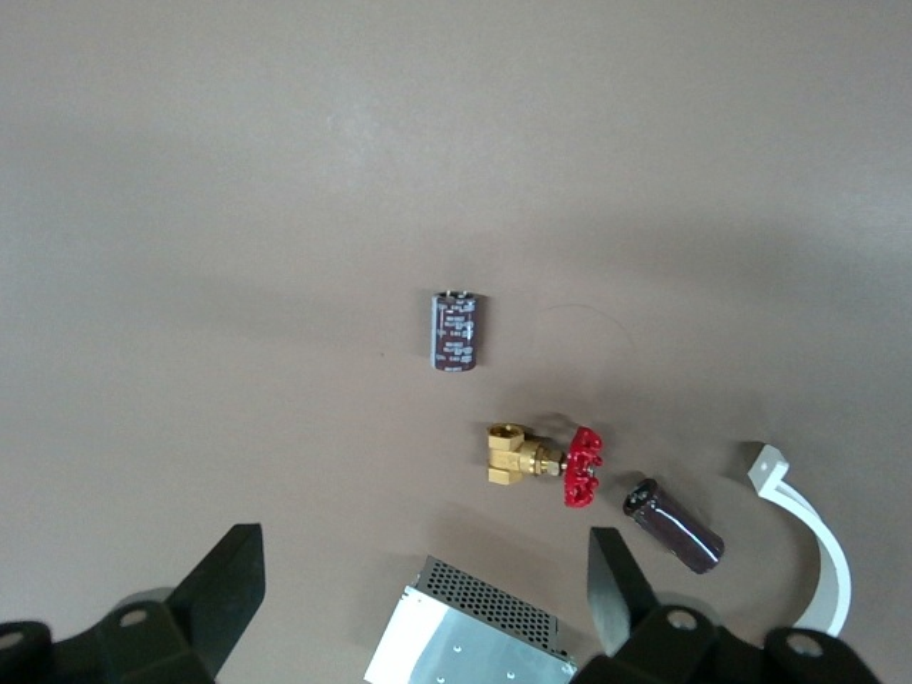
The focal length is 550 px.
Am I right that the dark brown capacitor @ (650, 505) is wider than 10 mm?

Yes

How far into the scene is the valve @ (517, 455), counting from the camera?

Roughly 357 mm

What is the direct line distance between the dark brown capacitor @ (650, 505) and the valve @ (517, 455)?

Roughly 88 mm

